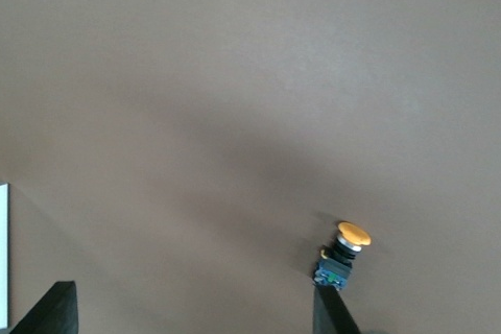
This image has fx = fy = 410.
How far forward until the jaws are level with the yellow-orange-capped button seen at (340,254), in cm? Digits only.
29

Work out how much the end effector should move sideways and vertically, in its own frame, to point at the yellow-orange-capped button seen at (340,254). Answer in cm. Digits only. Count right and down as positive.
(15, 10)

